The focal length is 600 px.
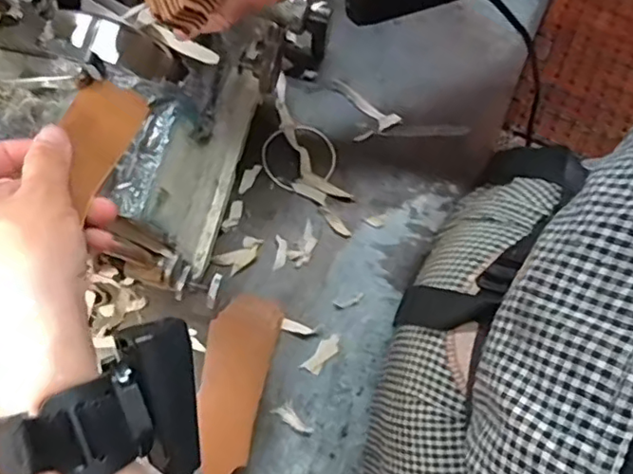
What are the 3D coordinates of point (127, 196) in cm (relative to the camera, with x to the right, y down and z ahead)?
(-10.3, -2.2, 32.6)

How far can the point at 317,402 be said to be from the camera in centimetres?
42.0

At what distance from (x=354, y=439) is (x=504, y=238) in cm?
18.4

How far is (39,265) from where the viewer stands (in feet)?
0.748

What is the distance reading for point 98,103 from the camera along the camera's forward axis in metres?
0.316

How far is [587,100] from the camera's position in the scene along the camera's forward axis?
69.1cm

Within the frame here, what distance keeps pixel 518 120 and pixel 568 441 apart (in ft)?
1.808

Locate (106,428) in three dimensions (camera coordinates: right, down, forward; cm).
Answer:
(-7.9, 7.3, 22.0)

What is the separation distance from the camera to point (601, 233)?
209 mm

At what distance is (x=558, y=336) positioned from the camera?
0.203 meters

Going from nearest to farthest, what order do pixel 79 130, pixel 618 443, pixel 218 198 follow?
pixel 618 443 < pixel 79 130 < pixel 218 198

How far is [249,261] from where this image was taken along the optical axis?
0.445 meters

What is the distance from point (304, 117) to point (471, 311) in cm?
24.2

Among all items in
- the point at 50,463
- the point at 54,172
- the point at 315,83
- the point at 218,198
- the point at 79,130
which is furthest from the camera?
the point at 315,83

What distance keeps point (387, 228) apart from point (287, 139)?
104 millimetres

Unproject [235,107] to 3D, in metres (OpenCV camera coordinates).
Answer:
(-0.060, -0.095, 0.445)

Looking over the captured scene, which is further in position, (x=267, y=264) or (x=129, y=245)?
(x=267, y=264)

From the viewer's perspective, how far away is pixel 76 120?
1.008 ft

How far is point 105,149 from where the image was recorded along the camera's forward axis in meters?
0.304

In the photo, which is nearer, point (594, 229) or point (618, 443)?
point (618, 443)

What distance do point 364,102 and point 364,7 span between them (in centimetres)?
12.3

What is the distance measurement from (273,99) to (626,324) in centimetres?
34.2

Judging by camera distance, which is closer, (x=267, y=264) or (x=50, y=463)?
(x=50, y=463)
